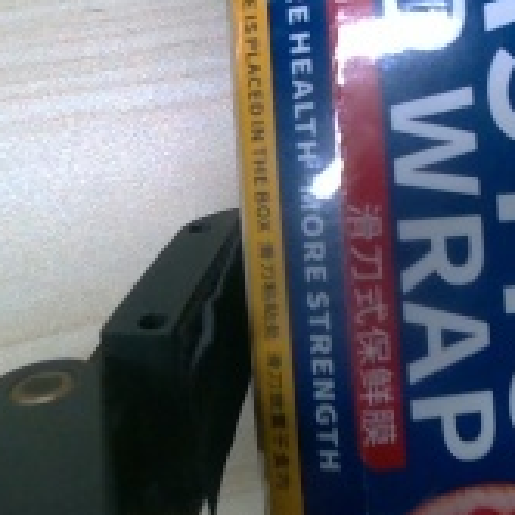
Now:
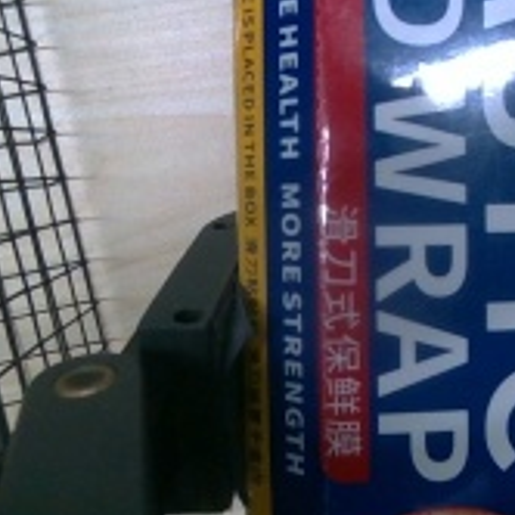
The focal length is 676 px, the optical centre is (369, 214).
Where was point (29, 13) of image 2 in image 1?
out of view
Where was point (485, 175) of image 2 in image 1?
moved
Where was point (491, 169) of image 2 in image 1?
moved
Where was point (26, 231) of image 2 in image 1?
out of view
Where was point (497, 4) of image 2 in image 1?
moved
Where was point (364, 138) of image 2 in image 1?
moved
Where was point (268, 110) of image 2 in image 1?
moved
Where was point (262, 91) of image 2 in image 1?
moved
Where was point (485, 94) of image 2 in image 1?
moved
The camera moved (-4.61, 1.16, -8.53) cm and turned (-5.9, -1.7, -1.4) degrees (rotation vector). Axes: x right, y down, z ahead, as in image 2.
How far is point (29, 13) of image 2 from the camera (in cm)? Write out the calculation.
Same point in image 1: out of view, so can't triangulate
Depth by eye ≈ 19.5 cm
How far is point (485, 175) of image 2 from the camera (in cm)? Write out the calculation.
Same point in image 1: it moved, so can't triangulate
Depth by eye ≈ 7.4 cm
